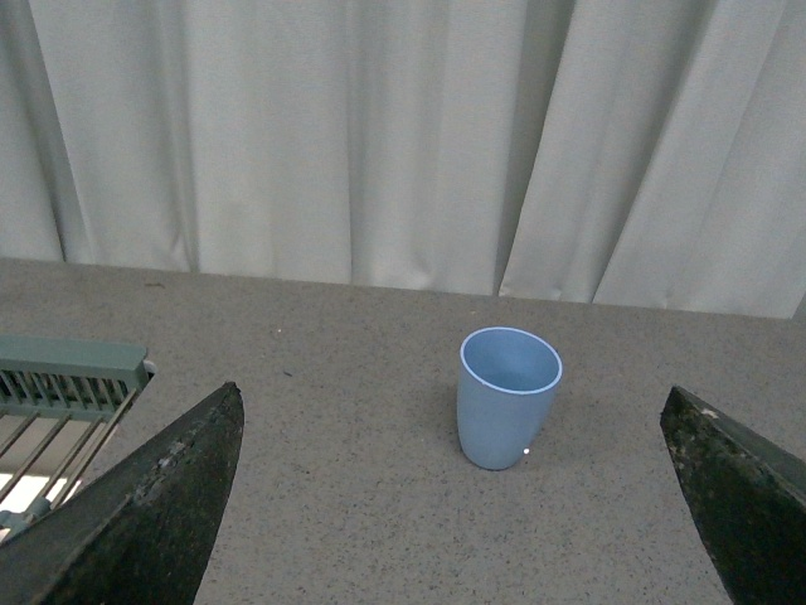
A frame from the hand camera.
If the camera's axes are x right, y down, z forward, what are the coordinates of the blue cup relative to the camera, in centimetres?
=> [9.5, 5.4, 43.8]
